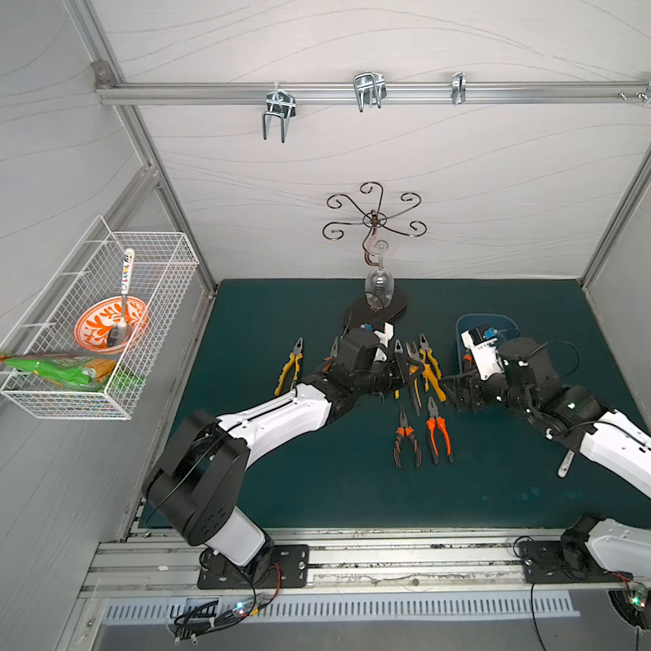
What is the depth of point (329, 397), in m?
0.629
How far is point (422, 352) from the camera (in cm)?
105.9
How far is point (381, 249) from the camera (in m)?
0.855
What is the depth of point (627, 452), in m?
0.495
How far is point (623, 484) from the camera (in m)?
0.512
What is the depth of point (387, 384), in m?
0.758
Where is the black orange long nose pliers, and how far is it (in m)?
(405, 429), 0.920 m
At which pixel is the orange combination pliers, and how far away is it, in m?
(434, 420), 0.929 m
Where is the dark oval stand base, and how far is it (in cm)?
(399, 300), 116.6 cm
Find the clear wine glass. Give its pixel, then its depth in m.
(378, 287), 0.982 m
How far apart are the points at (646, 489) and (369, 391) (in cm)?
43.7
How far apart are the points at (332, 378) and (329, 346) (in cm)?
38.3
